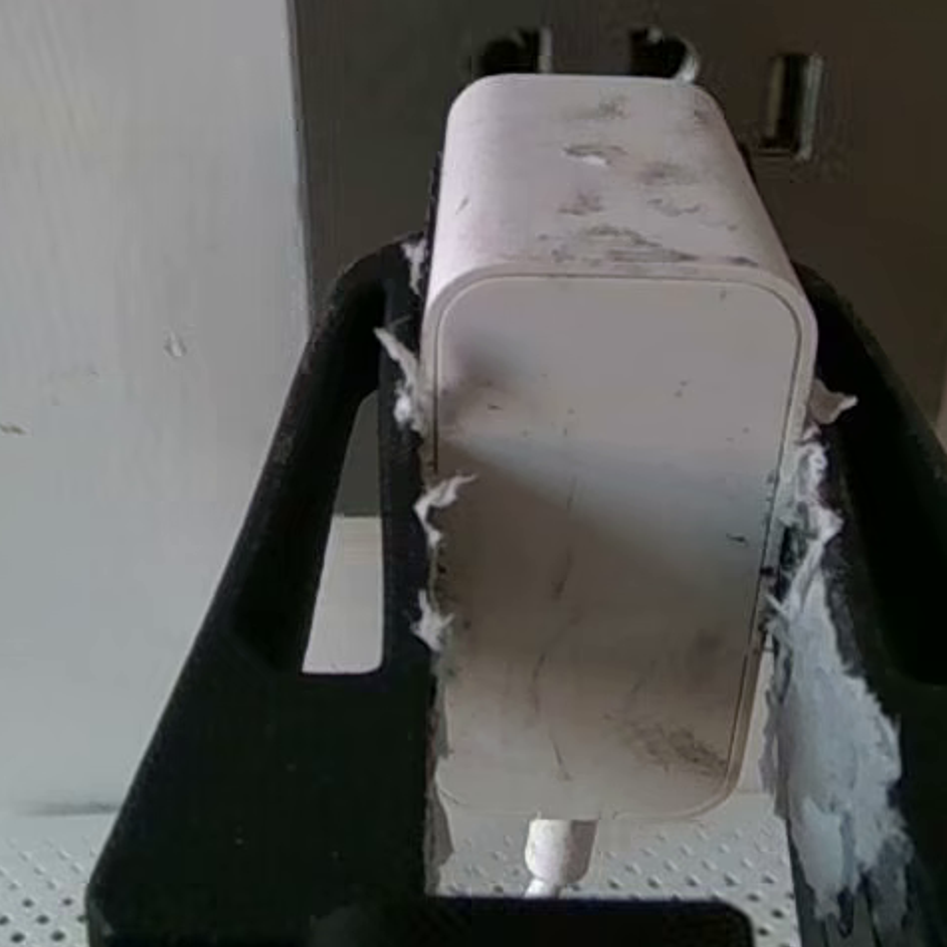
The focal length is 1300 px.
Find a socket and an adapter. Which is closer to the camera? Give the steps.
Socket: pixel (930, 128), depth ≈ 15.9 cm
Adapter: pixel (613, 444), depth ≈ 9.9 cm
Compare the depths: 9.9 < 15.9
Answer: adapter
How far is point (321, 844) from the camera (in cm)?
7.0
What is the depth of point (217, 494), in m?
0.191
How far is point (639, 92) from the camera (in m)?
0.127
